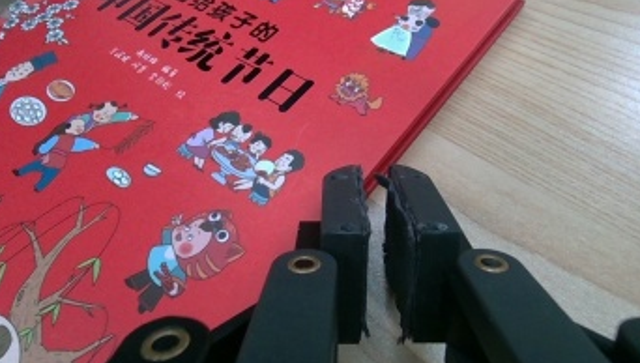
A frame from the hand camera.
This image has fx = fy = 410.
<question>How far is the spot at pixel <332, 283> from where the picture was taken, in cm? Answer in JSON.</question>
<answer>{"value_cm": 6.1}</answer>
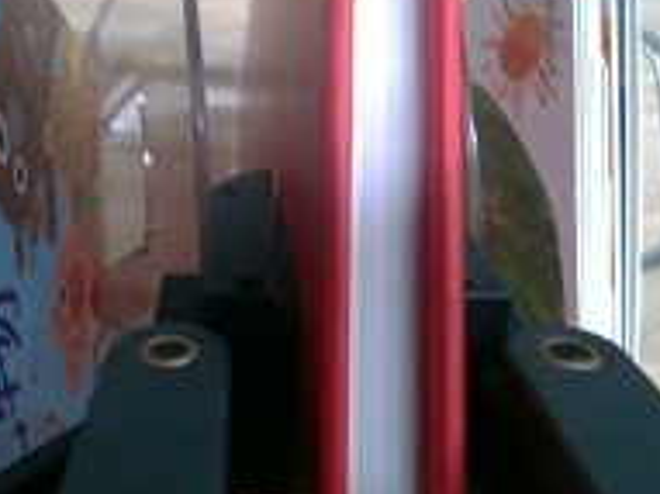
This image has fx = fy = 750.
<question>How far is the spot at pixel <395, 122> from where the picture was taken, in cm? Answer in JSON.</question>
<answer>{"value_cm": 7.1}</answer>
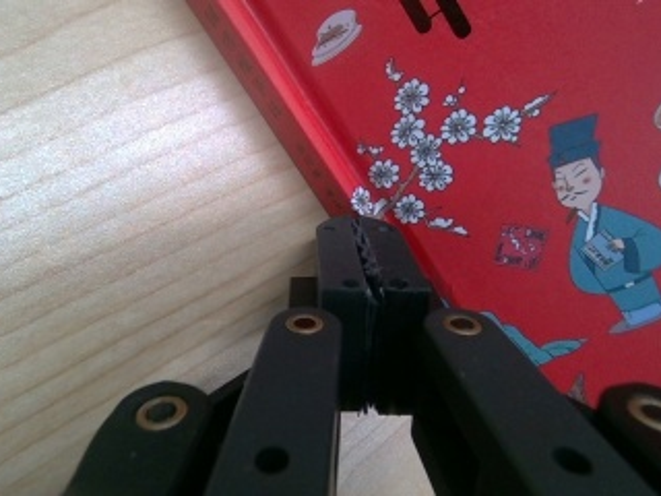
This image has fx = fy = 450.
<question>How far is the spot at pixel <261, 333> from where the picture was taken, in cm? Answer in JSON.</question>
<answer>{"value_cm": 10.1}</answer>
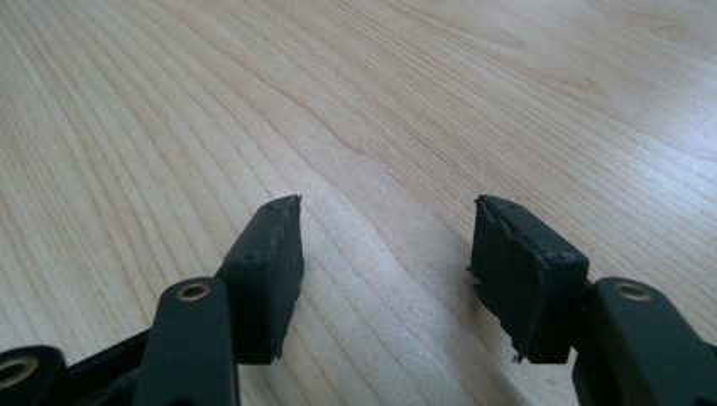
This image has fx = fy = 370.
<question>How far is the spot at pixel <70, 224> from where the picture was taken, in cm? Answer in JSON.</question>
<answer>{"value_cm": 11.7}</answer>
